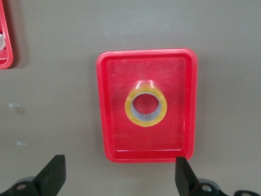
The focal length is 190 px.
**Question:** What lateral and vertical jog brings the TCP onto the line toward the tray at (113,72)? Reply in plain English.
**Answer:** Needs 4.4 cm to the left and 7.4 cm up to point at the tray at (113,72).

**Question:** With a tolerance of 2 cm, is the gripper pointed at the tape at (146,103)? (Y/N)
**Answer:** N

**Question:** Looking down the gripper's axis, how far ahead of the tips is the tape at (146,103)? Reply in plain English.
**Answer:** It's 38.4 cm.

**Question:** How far is the tray at (113,72) in front of your fingers, counting only the direction they point? Reply in plain English.
**Answer:** About 37.5 cm along the axis.

